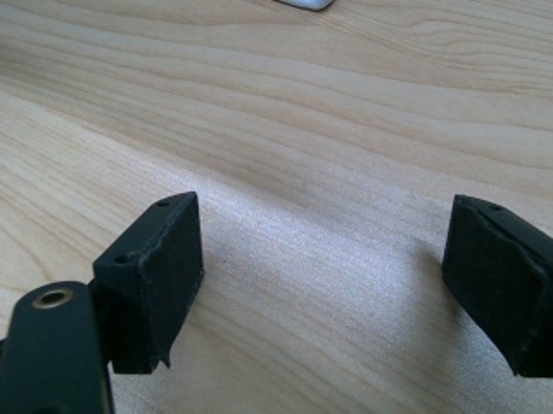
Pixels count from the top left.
more distant: the spot at column 336, row 368 or the spot at column 470, row 142 = spot at column 470, row 142
more distant: the spot at column 512, row 56 or the spot at column 469, row 207 = spot at column 512, row 56
depth at the spot at column 450, row 57 (centimetres) = 14.3
the spot at column 358, row 25 distance from viewpoint (centimetres) = 15.3
the spot at column 182, row 104 range from camera (centimetres) = 13.5
